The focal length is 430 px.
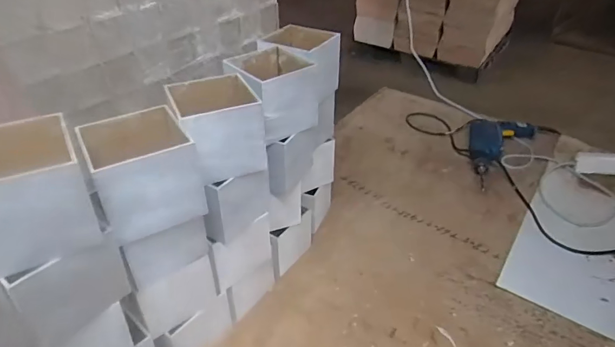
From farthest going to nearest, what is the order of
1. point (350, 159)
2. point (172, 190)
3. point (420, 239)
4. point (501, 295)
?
point (350, 159) > point (420, 239) > point (501, 295) > point (172, 190)

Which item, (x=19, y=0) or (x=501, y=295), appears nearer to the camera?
(x=501, y=295)

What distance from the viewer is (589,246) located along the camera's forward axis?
3.167 ft

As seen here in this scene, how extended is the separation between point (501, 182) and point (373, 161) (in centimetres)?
34.6

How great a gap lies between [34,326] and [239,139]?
31.8cm

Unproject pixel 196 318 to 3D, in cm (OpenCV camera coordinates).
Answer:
(-17.8, 23.1, 68.4)

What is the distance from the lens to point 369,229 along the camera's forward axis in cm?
98.1

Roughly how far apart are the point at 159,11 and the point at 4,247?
1079 mm

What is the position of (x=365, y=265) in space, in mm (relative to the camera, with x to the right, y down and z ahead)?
(119, 190, 888)

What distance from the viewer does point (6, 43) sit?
1.012 meters

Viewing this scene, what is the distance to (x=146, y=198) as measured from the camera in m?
0.493

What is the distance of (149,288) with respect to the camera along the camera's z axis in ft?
1.980

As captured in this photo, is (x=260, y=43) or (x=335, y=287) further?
(x=335, y=287)

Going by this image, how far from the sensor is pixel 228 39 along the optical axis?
158.0cm

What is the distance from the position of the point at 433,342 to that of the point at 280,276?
0.307 metres

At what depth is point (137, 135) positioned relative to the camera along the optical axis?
0.557m

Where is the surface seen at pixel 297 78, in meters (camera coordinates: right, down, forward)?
(-0.016, -0.148, 0.666)

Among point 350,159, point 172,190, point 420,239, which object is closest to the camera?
point 172,190

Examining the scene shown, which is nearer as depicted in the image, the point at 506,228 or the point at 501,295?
the point at 501,295

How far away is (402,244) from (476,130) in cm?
53.5

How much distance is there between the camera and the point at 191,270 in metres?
0.635

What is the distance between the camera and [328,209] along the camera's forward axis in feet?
3.370

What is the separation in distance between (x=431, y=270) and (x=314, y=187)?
0.299m
